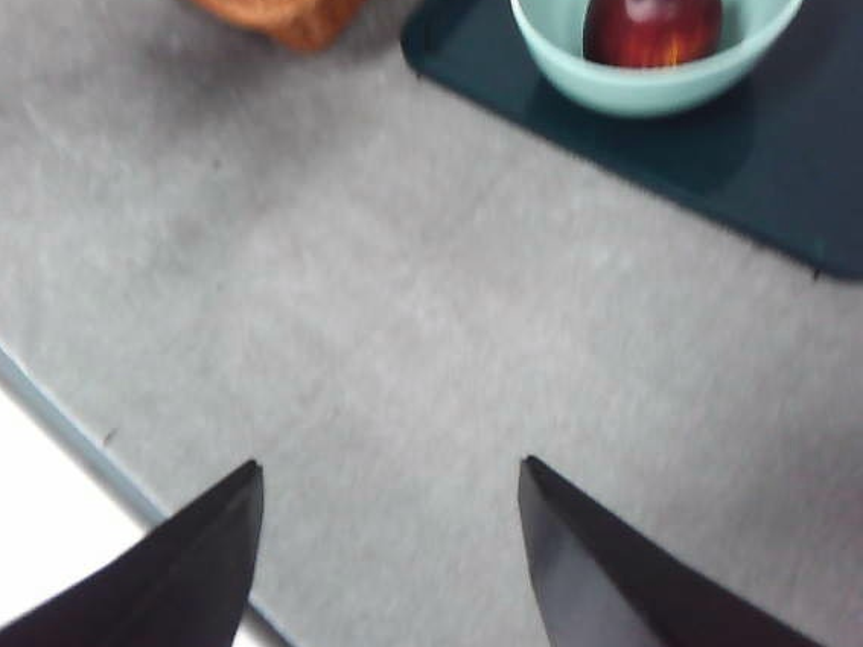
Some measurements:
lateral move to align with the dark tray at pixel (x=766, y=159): Right 16.8 centimeters.
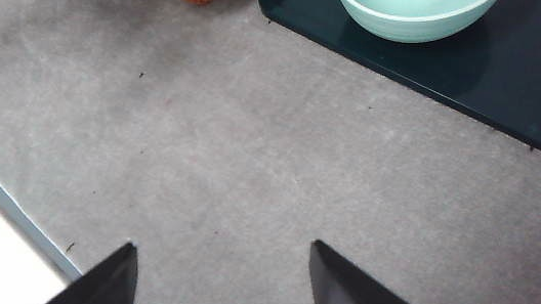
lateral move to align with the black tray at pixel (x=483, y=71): Right 18.1 centimeters.
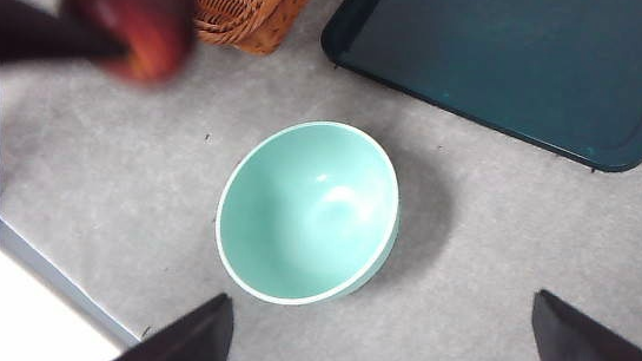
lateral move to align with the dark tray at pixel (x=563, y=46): Right 12.9 centimeters.
